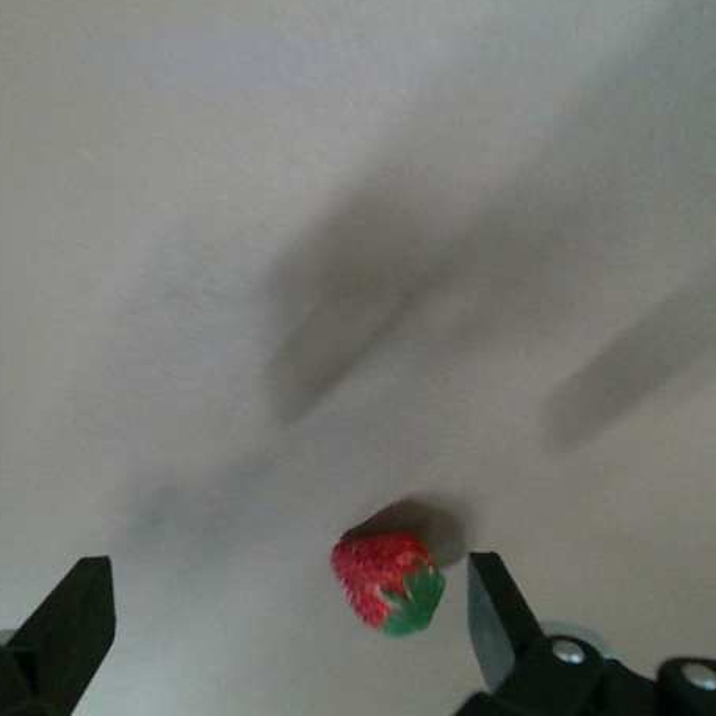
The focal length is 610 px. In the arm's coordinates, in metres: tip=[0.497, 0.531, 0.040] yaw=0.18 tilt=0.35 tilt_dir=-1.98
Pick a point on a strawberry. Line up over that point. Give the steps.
Strawberry: at (392, 582)
Going straight down, the gripper lands at: (317, 488)
Offset right in the picture ≈ 0.026 m
Offset up in the picture ≈ -0.019 m
Picture right, in the arm's axes = (cos(yaw), sin(yaw)) = (cos(0.18), sin(0.18)) = (0.984, 0.179)
Picture up, in the arm's axes = (-sin(yaw), cos(yaw)) = (-0.179, 0.984)
Move = offset right × picture right + offset up × picture up = 0.026 × (0.984, 0.179) + (-0.019) × (-0.179, 0.984) = (0.029, -0.014) m
Target = tip + move = (0.497, 0.531) + (0.029, -0.014) = (0.526, 0.517) m
Length of the move = √(0.029² + (-0.014)²) = 0.032 m
Lined up before the move (within 0.02 m)? 0.032 ≥ 0.02, so no
